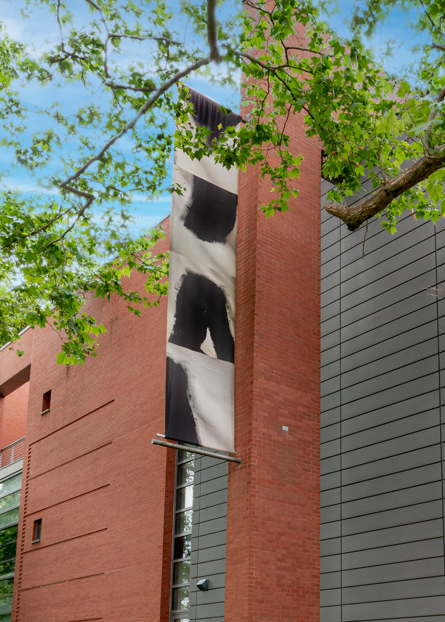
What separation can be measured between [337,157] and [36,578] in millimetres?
16144

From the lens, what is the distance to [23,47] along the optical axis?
15805 mm

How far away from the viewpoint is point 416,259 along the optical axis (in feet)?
49.2

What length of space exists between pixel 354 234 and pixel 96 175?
5.48 m

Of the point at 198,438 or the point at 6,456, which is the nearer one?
the point at 198,438

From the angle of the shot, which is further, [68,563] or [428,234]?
[68,563]

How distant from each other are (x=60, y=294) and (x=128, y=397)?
5.84 m

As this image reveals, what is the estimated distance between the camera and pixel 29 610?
23.6 m

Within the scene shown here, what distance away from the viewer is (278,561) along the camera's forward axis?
511 inches

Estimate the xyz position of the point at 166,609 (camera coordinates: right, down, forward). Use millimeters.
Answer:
(-1151, 6145, 17364)

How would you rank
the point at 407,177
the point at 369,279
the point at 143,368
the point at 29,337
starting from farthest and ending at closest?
the point at 29,337, the point at 143,368, the point at 369,279, the point at 407,177

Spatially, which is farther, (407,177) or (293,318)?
(293,318)

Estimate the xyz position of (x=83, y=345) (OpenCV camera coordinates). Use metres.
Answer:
(-2.98, 0.76, 18.61)

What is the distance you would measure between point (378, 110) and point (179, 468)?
9.55 meters

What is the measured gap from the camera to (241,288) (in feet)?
47.6

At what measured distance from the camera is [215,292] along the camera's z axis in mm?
14154

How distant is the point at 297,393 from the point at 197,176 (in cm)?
397

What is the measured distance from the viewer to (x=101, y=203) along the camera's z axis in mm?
13932

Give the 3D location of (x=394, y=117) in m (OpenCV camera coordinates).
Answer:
(2.23, -2.50, 11.07)

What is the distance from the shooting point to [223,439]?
13.3 meters

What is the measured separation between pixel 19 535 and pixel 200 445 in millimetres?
14087

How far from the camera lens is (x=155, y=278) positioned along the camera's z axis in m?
16.4

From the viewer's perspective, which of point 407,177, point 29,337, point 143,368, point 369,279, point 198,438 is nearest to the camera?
point 407,177
